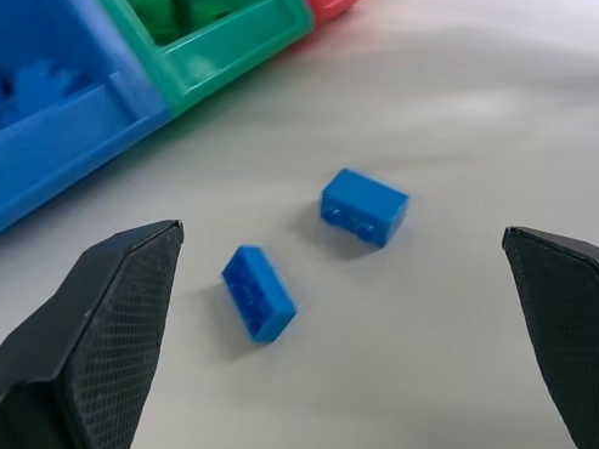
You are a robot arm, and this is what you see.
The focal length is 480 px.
<question>What's the range from the camera to the bins at pixel (164, 52) (m)? Digits only.</question>
<answer>0.216</answer>
<question>I'd like to know the distance between point (66, 211) and the bins at pixel (164, 52). Report lengths in m. Digits only.</question>
<answer>0.083</answer>
<question>Guess how far point (122, 274) is from the lens. Report lengths in m. Digits only.</question>
<answer>0.072</answer>
<question>What depth would a depth sensor at the camera report for point (371, 225) (m)? Digits only.</question>
<answer>0.191</answer>
<question>What's the camera's distance to point (77, 169) (m)? Digits only.</question>
<answer>0.185</answer>
<question>Point (66, 211) and point (39, 323): which of them is farther from the lens?</question>
<answer>point (66, 211)</answer>
<question>please estimate depth for point (334, 72)
Report lengths in m. Digits only.</question>
<answer>0.290</answer>
